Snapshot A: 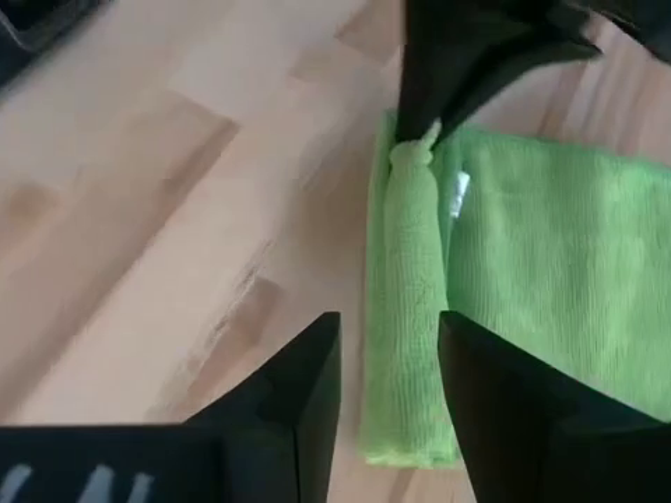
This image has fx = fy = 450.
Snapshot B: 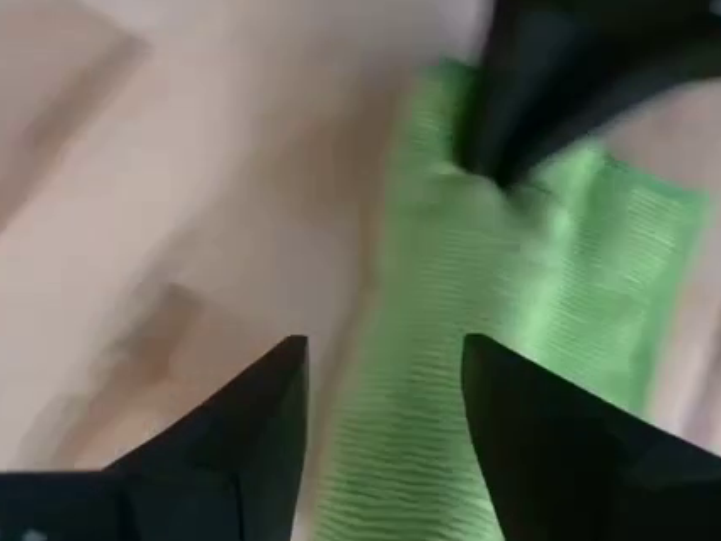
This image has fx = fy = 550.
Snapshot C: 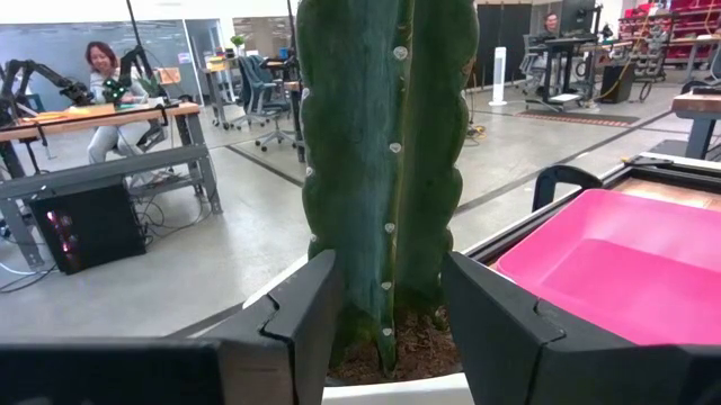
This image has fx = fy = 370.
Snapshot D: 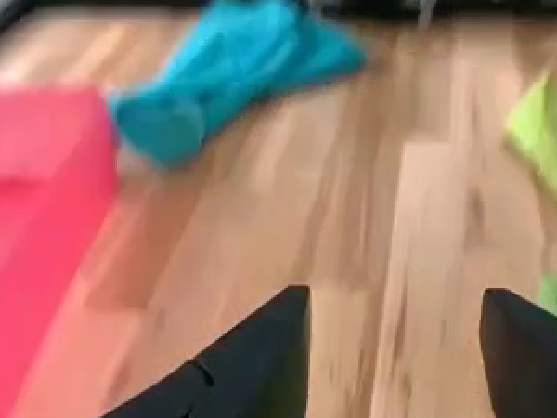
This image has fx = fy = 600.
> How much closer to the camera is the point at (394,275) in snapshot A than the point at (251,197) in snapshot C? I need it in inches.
111.2
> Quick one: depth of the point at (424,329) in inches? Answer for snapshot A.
6.9
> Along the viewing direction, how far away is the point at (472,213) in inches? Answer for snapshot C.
94.9
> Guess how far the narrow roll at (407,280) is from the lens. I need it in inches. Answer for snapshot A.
7.2
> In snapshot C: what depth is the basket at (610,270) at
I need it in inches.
16.7
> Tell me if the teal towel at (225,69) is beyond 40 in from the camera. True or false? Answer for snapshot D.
False
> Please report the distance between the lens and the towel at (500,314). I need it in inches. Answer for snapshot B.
6.8
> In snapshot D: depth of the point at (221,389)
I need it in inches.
2.7
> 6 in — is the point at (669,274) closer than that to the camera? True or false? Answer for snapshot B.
False
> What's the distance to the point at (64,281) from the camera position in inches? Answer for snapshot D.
14.4
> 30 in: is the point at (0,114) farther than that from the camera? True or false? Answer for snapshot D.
False
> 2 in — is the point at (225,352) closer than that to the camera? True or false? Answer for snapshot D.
False
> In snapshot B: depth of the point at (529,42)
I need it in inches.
5.4
